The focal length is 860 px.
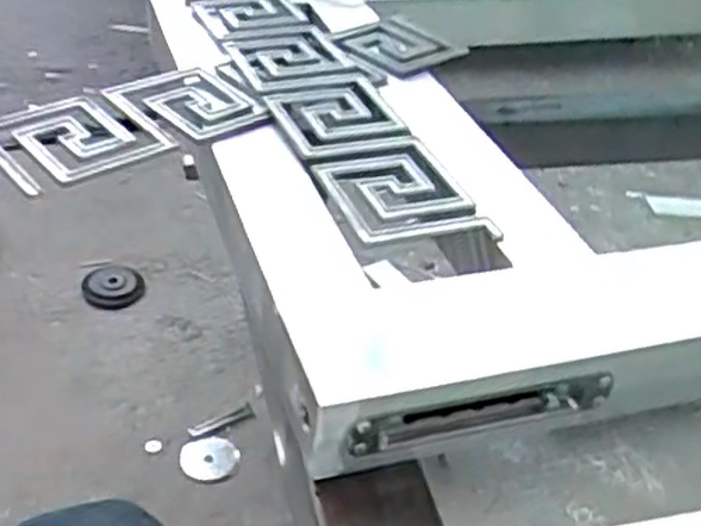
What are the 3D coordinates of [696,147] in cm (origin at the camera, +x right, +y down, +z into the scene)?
(53.3, -17.8, 133.3)

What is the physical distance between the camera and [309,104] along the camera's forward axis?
851 mm

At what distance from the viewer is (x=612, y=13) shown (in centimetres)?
126.7

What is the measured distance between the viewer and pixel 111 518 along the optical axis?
46.9 centimetres

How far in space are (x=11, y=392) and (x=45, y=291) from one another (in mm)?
207

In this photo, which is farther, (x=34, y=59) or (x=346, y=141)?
(x=34, y=59)

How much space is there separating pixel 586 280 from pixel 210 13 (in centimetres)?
54.9

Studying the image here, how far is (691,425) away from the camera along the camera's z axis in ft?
4.032

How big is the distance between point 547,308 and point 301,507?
0.385 meters

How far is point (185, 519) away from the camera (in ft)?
3.379

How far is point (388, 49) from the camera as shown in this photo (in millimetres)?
999

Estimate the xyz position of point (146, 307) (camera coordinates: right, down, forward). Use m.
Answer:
(-0.318, 0.068, 1.331)

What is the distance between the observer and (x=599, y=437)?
1178mm

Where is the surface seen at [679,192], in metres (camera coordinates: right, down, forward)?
(0.679, -0.146, 1.786)

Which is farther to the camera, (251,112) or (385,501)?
(251,112)

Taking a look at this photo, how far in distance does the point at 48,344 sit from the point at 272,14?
1.919 ft

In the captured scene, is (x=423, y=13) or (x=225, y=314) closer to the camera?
(x=423, y=13)

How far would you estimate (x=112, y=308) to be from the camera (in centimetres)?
133.3

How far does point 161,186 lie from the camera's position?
1589 mm

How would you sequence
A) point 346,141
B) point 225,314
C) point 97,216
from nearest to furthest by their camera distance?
1. point 346,141
2. point 225,314
3. point 97,216

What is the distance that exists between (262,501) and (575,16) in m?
0.802

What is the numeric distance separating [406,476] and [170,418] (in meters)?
0.666

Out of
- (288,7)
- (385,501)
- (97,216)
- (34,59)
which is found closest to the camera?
(385,501)
